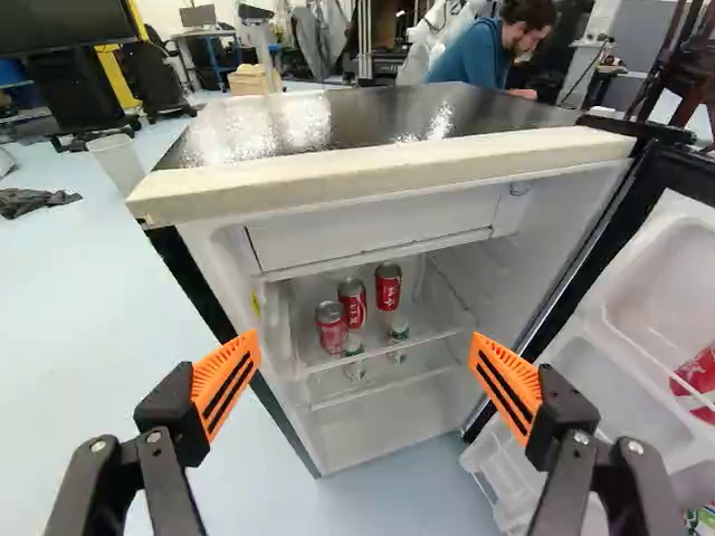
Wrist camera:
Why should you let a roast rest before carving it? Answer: Resting lets the juices settle back through the meat, so less is lost when it is cut.
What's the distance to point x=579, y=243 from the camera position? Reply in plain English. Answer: I'd say 333 mm.
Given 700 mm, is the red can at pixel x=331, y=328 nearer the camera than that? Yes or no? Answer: yes
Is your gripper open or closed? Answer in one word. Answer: Open
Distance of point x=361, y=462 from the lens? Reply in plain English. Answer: Looks like 715 mm.
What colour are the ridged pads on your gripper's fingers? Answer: Orange and black
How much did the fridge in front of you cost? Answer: Can't tell from the photo
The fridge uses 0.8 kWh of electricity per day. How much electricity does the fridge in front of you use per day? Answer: The fridge uses 0.8 kWh of electricity per day.
